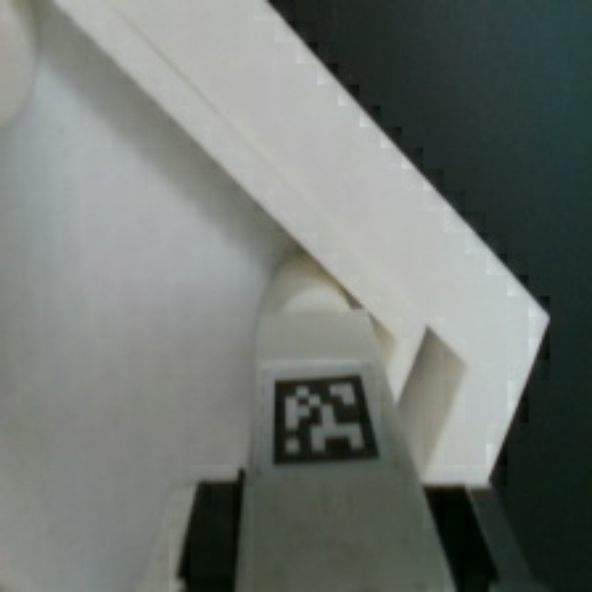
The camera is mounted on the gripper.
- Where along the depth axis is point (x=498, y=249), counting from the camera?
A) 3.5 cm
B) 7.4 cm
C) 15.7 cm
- C)
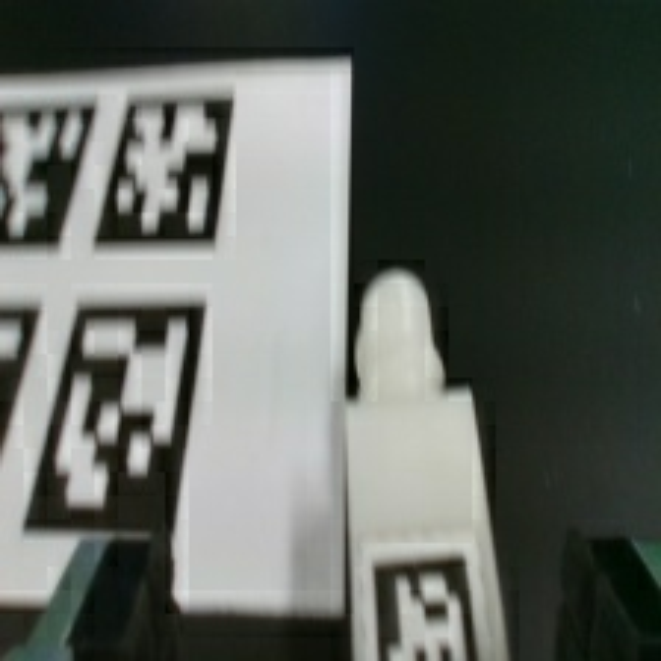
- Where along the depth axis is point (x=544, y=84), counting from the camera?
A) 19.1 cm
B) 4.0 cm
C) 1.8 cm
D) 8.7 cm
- A)
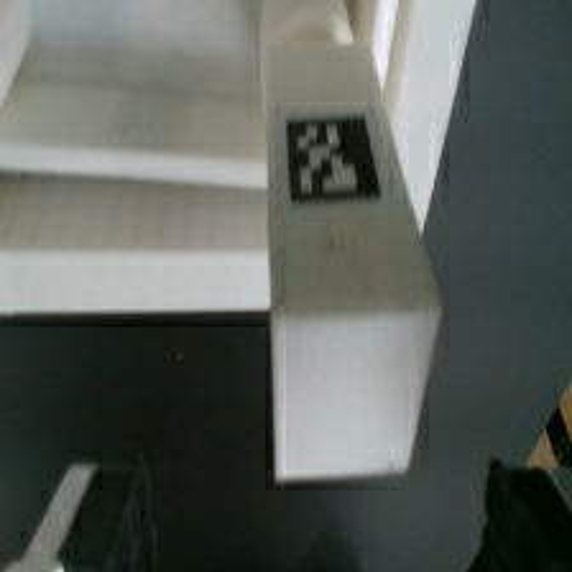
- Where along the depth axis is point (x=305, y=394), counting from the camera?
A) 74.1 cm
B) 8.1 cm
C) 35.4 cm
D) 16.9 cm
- B)
